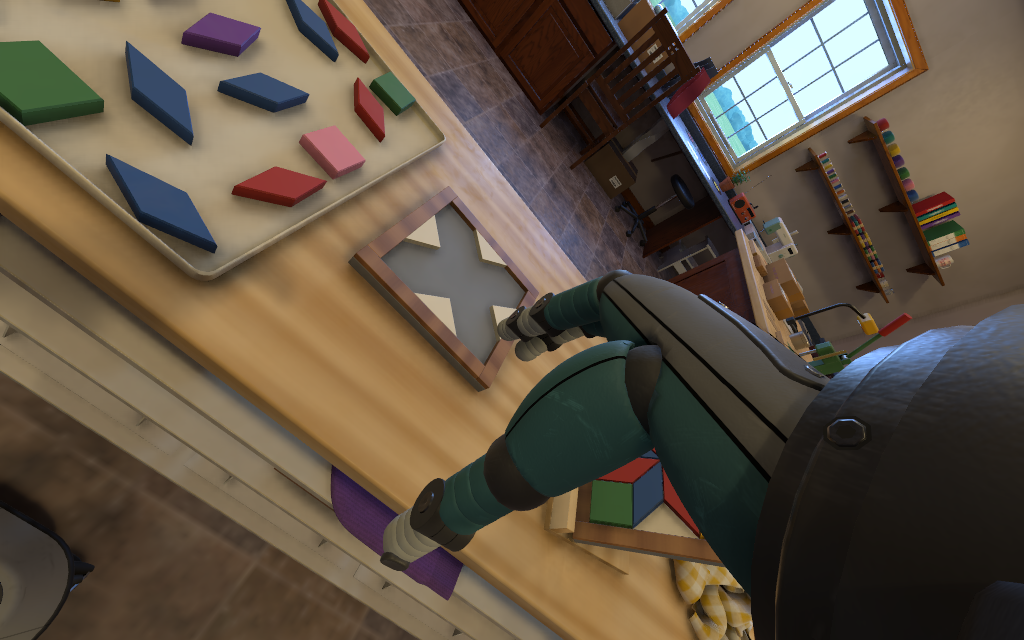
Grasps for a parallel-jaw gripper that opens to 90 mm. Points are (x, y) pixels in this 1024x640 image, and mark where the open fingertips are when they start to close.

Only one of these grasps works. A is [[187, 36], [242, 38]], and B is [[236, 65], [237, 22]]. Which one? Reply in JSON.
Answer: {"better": "B", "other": "too_narrow"}

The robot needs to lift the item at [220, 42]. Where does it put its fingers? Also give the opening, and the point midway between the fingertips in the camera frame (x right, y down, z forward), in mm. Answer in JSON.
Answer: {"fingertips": [[198, 6], [248, 71]], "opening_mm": 76, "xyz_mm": [-311, -303, 410]}

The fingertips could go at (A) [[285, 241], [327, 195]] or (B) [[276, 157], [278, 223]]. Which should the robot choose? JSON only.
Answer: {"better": "B", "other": "slips"}

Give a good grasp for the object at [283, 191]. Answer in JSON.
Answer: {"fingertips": [[282, 164], [283, 219]]}

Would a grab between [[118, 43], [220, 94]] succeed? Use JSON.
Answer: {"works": false, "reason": "slips"}

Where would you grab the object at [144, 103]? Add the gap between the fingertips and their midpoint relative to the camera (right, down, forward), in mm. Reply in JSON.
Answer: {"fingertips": [[91, 63], [214, 133]], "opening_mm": 87, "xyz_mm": [-316, -195, 339]}

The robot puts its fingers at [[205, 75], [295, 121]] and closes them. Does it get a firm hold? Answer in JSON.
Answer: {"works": true}

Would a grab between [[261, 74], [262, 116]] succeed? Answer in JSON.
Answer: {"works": true}

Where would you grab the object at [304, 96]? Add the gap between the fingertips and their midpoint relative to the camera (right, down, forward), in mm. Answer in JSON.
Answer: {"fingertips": [[231, 74], [286, 121]], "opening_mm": 61, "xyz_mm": [-274, -241, 414]}

